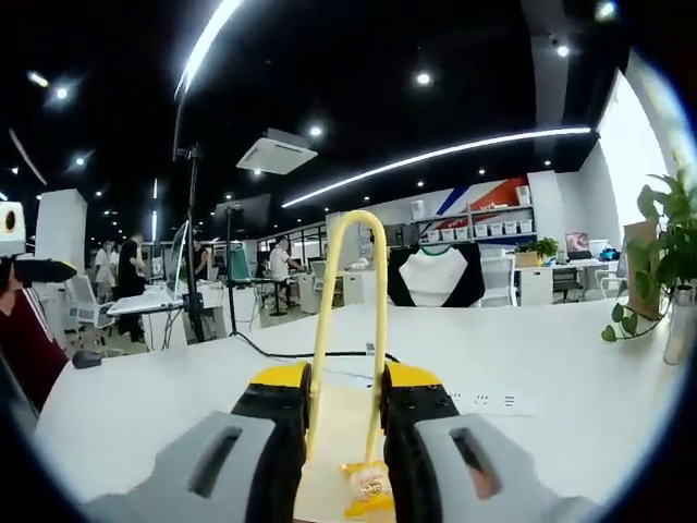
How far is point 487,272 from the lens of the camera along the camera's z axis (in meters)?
1.840

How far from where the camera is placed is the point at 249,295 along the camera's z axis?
1900mm

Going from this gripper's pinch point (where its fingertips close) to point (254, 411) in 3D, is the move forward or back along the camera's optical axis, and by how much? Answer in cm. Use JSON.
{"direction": "back", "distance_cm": 6.8}

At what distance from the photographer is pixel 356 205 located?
570.8cm

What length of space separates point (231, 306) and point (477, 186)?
4.914m

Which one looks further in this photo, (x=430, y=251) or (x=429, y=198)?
(x=429, y=198)

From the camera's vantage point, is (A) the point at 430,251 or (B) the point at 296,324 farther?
(A) the point at 430,251

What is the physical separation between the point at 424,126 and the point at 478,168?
1920 mm

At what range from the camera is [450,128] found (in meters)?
2.760

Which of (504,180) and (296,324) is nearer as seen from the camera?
(296,324)

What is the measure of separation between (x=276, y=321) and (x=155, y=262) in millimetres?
2914

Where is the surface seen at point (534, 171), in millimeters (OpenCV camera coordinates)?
(3892, -1829, 3268)

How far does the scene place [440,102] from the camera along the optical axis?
88.36 inches

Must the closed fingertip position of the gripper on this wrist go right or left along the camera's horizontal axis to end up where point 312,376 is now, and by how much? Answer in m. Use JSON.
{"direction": "left", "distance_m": 0.027}

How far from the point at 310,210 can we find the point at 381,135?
9.816ft

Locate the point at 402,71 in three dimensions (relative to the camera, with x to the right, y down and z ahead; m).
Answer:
(0.601, -2.013, 1.770)

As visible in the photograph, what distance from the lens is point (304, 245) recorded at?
18.540 ft

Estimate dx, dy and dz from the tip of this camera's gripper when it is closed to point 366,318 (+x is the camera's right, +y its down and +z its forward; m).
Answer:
(0.060, 0.152, 0.660)

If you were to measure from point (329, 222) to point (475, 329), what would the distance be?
5287 mm

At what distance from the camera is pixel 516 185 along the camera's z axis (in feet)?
11.562

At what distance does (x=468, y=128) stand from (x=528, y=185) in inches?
74.02

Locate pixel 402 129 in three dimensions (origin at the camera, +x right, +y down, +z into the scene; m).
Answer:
(0.826, -1.920, 2.897)

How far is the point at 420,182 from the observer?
4.715 metres

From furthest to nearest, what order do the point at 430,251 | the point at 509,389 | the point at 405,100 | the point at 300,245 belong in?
the point at 300,245 → the point at 405,100 → the point at 430,251 → the point at 509,389

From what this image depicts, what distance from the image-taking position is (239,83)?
1.697 meters

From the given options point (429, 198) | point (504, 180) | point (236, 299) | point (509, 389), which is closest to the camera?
point (509, 389)

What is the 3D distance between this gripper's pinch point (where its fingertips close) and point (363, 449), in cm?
15.2
